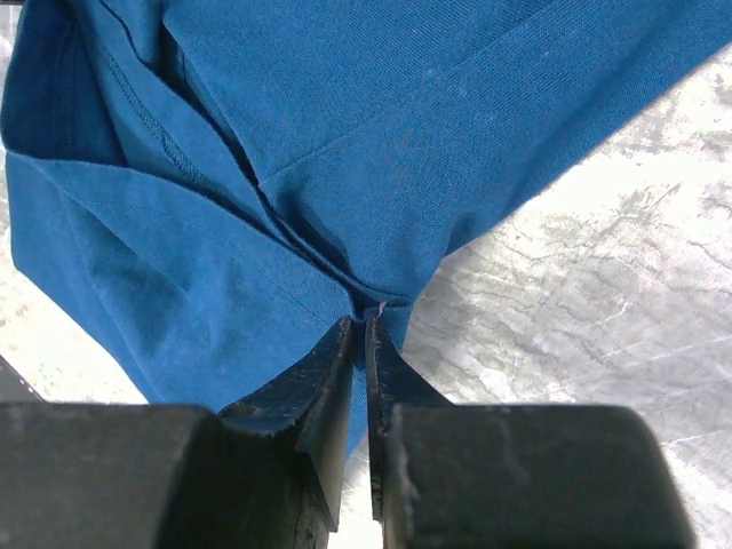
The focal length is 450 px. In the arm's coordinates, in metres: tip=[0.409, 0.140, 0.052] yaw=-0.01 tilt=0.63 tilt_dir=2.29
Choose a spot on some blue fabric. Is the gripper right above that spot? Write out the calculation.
Blue fabric: pixel (240, 174)
Where the gripper would land: (360, 326)
Offset right in the image ≈ -0.053 m
Offset up in the image ≈ 0.044 m
Image right, in the arm's axes = (cos(yaw), sin(yaw)) = (cos(-0.01), sin(-0.01)) = (1.000, -0.010)
Image up, in the arm's axes = (-sin(yaw), cos(yaw)) = (0.010, 1.000)
Move = offset right × image right + offset up × image up = -0.053 × (1.000, -0.010) + 0.044 × (0.010, 1.000) = (-0.053, 0.045) m
New position = tip + move = (0.409, 0.140) + (-0.053, 0.045) = (0.356, 0.185) m
Distance to move = √((-0.053)² + 0.045²) = 0.070 m
Lined up (within 0.02 m)? 0.070 ≥ 0.02, so no
